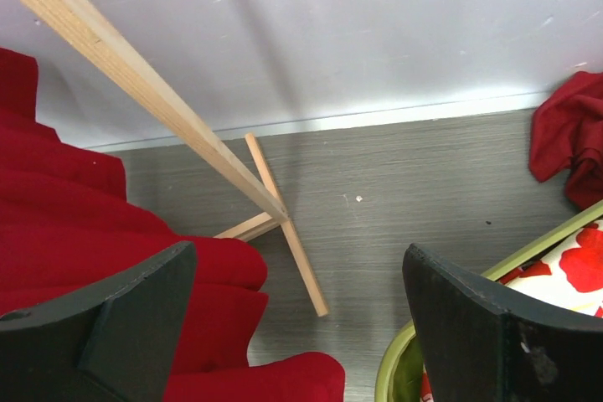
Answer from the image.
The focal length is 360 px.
The sideways correction needed to align the end effector with the red cloth at column 597, row 121 is 0.329 m right.
The axial distance from the jaws to the red cloth at column 597, row 121 is 0.242 m.
